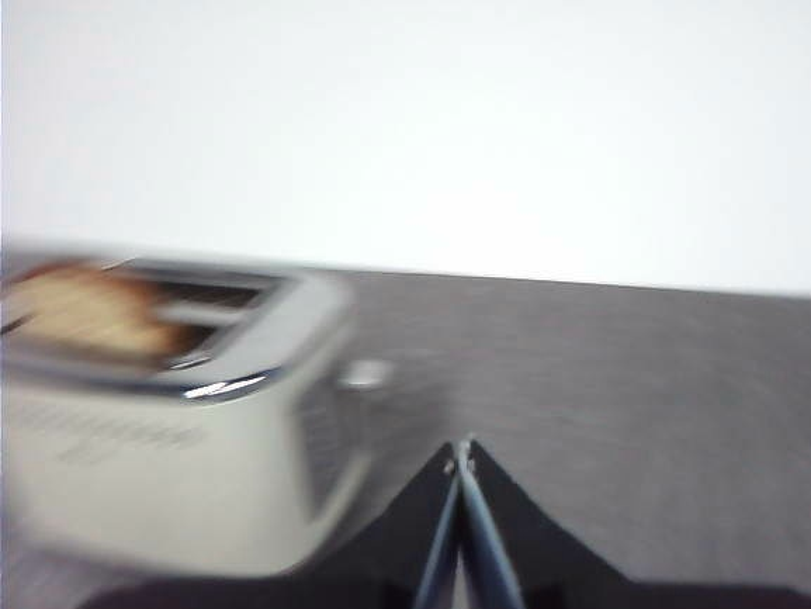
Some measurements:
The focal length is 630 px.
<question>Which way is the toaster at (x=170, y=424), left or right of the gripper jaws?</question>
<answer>Left.</answer>
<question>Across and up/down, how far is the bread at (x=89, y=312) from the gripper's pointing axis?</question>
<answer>9.2 in left, 2.3 in down.</answer>
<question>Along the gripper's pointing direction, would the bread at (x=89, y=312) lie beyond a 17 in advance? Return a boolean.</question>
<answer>False</answer>
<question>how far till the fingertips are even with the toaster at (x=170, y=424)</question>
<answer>8.8 in.</answer>
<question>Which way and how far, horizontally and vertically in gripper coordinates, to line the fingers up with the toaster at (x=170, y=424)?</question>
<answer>6.6 in left, 4.3 in down.</answer>
